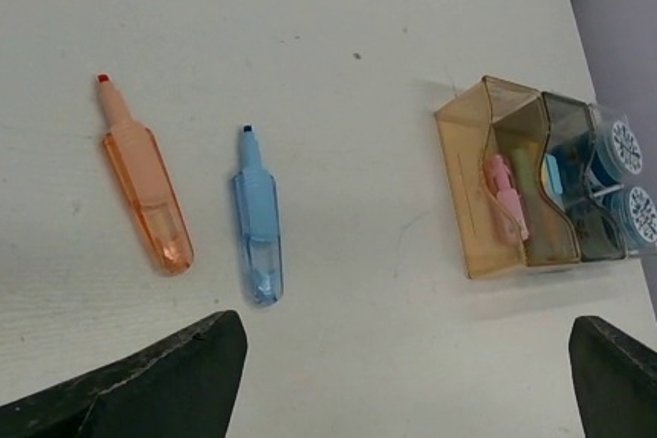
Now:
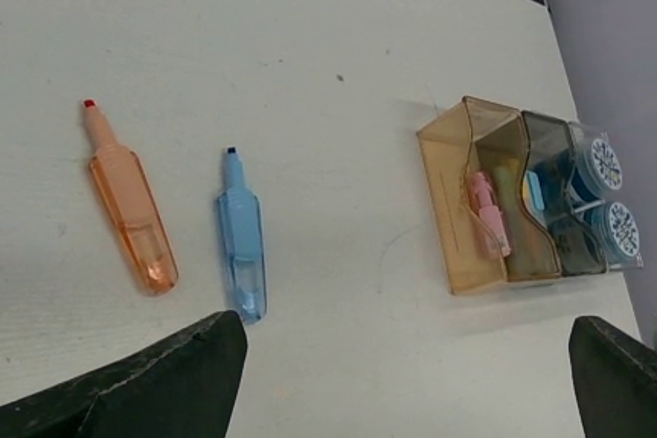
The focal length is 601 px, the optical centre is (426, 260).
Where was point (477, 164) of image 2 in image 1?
[495, 146]
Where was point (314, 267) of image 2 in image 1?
[331, 249]
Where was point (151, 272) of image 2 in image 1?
[166, 252]
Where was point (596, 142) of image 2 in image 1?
[617, 125]
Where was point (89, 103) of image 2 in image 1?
[103, 77]
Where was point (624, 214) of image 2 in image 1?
[644, 199]
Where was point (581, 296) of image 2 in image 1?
[598, 283]
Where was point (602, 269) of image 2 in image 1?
[621, 255]
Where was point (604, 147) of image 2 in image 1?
[624, 130]
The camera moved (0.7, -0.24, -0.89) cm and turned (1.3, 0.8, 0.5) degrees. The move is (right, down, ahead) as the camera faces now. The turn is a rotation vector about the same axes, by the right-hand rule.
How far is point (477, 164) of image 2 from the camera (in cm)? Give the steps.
In image 1: (495, 146)
Lens distortion: small
With the camera's turn undone = (495, 146) rotated by (-1.3, -0.8, -0.5) degrees = (485, 160)
Shift in x = 485 - 477 = 8 px, too small to triangulate
Estimated depth ≈ 58.5 cm
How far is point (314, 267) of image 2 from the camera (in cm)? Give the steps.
In image 1: (331, 249)
Lens distortion: small
With the camera's turn undone = (331, 249) rotated by (-1.3, -0.8, -0.5) degrees = (322, 263)
Shift in x = 322 - 314 = 8 px, too small to triangulate
Estimated depth ≈ 42.6 cm
